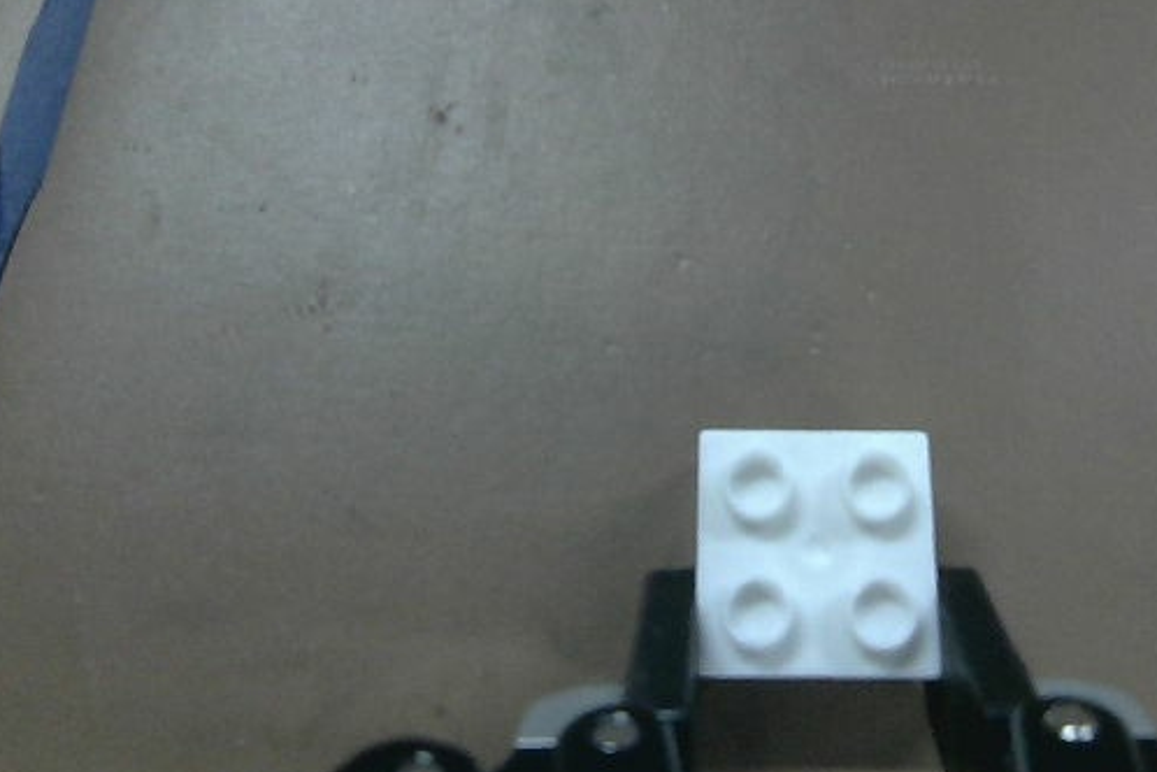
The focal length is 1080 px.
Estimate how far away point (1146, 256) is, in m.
0.184
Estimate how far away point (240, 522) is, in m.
0.165
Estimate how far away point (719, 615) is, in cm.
14.1
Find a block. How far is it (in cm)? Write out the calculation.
Pixel: (816, 575)
Edges: (818, 431), (818, 677)
Apparent size = 677 − 431 = 246 px
True size ≈ 3.1 cm
Distance = focal length × true size ÷ apparent size = 1080 × 3.1 ÷ 246 = 13.6 cm
